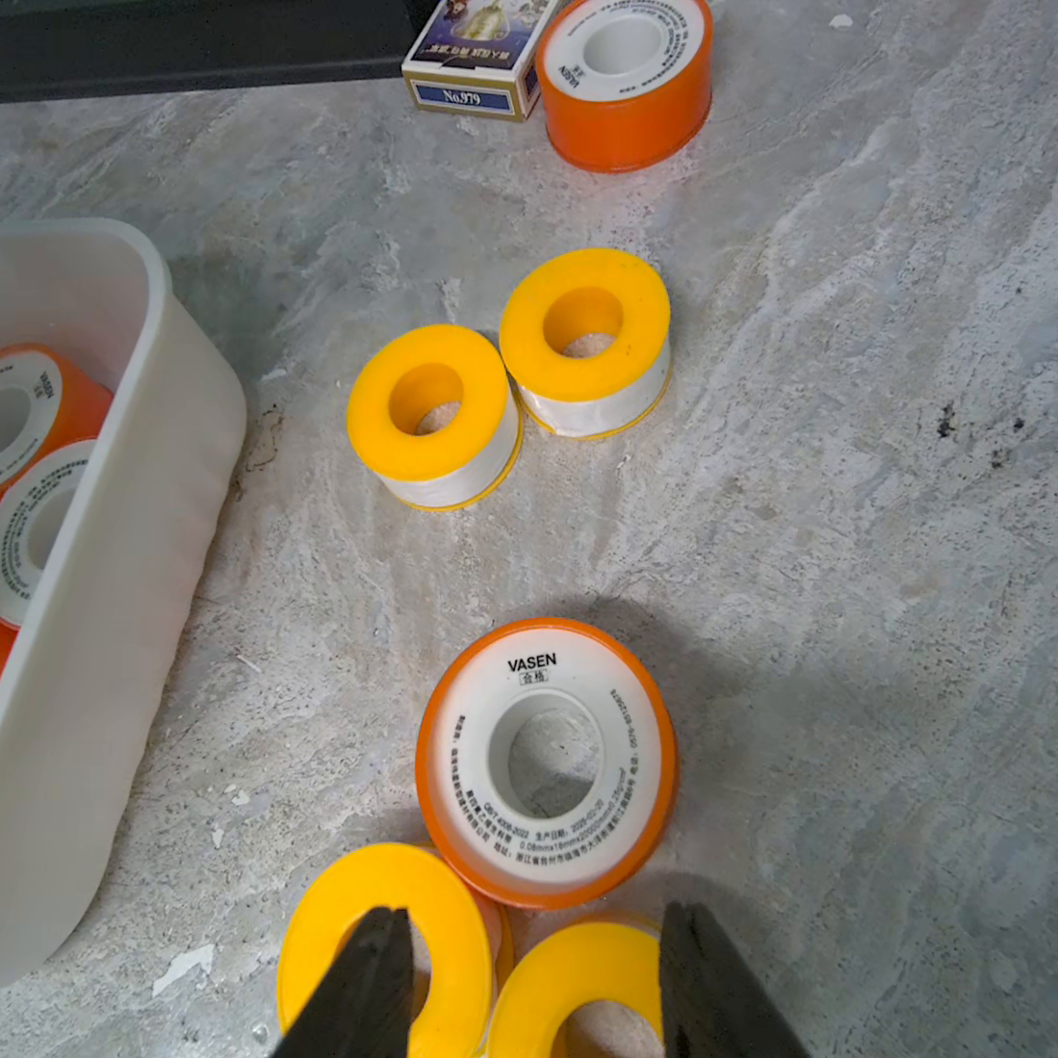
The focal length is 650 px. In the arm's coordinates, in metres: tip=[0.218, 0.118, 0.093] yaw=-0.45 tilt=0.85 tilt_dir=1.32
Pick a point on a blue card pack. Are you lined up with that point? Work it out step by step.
Blue card pack: at (477, 61)
Spot straight below the gripper: (581, 902)
Gap right in the image: about -0.040 m
Gap up in the image: about 0.301 m
Image right, in the arm's axes = (cos(yaw), sin(yaw)) = (cos(-0.45), sin(-0.45)) = (0.900, -0.435)
Image up, in the arm's axes = (-sin(yaw), cos(yaw)) = (0.435, 0.900)
Move = gap right * image right + gap up * image up = -0.040 * (0.900, -0.435) + 0.301 * (0.435, 0.900) = (0.095, 0.288) m
New position = tip + move = (0.218, 0.118) + (0.095, 0.288) = (0.313, 0.406) m
Distance to move = sqrt(0.095^2 + 0.288^2) = 0.303 m
Lined up (within 0.02 m)? 0.303 >= 0.02, so no
